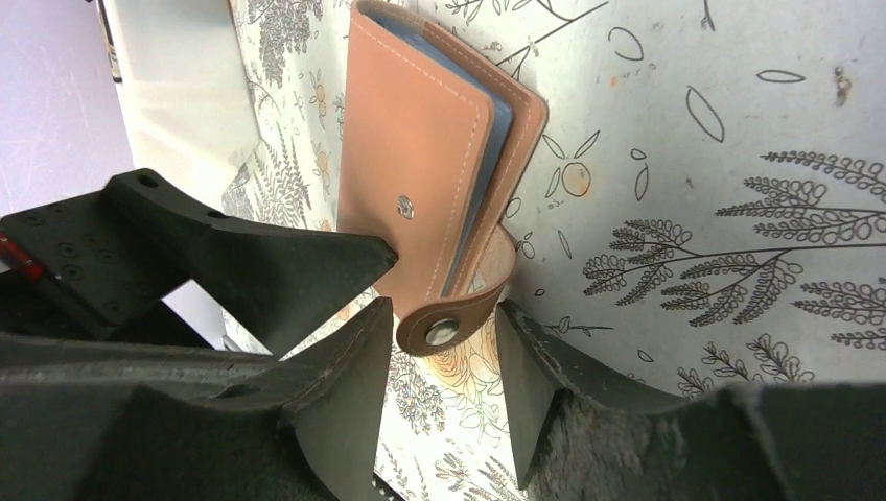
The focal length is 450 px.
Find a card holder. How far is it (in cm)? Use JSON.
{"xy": [422, 112], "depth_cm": 13.3}
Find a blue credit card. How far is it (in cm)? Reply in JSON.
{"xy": [503, 112], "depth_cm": 12.5}
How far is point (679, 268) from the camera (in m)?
0.102
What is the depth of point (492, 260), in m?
0.150
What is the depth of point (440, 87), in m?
0.124
